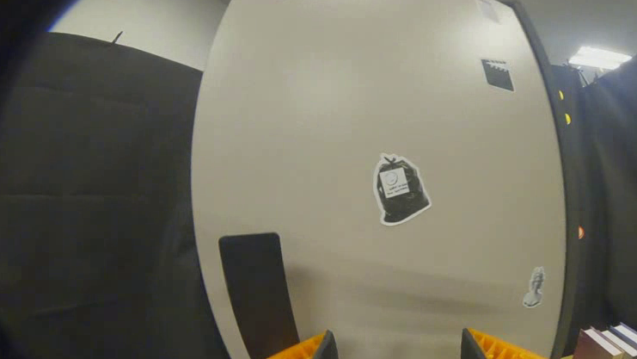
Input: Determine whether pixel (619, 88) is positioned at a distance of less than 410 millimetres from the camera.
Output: no
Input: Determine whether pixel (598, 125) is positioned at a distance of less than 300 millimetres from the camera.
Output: no
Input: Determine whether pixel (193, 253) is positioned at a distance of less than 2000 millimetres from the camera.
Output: yes
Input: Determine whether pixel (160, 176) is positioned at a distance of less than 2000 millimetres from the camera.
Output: yes
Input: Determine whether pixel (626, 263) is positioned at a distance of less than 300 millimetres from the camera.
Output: no
